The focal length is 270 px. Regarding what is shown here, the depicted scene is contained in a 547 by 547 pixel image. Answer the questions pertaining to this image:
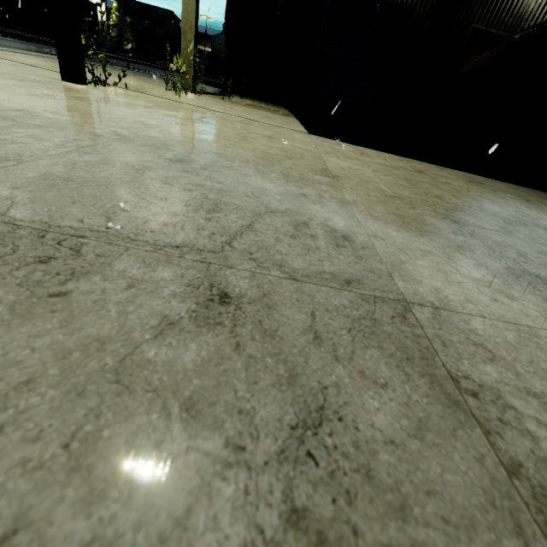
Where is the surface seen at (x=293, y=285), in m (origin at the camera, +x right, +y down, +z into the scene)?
(0.05, 0.03, 0.67)

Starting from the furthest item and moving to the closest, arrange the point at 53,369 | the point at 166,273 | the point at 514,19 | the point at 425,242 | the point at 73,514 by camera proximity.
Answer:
the point at 514,19, the point at 425,242, the point at 166,273, the point at 53,369, the point at 73,514

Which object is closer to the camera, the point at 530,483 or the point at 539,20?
the point at 530,483

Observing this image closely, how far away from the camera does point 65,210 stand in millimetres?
732

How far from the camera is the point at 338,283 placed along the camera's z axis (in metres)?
0.72

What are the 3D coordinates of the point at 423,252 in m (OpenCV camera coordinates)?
(0.57, -0.08, 1.03)

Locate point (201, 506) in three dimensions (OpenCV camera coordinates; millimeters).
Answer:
(-77, 247, 291)

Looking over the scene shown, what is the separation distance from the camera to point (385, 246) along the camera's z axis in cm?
100

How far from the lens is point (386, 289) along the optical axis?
2.46ft

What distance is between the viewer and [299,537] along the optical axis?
0.29 meters

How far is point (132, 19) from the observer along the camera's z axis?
58125 millimetres

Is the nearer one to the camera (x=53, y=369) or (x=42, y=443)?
(x=42, y=443)

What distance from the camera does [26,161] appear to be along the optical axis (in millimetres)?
952

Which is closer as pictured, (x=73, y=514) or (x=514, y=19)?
(x=73, y=514)

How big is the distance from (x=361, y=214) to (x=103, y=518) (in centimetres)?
125

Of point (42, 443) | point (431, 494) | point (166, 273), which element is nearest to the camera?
point (42, 443)

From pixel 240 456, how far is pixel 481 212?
223 centimetres

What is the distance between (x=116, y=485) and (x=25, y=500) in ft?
0.26

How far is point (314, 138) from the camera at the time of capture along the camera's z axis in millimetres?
3602

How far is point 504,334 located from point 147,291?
85 centimetres

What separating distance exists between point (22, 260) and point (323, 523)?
2.21ft

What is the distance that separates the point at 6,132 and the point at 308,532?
1.69m

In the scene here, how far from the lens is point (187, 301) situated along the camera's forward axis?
1.79 ft
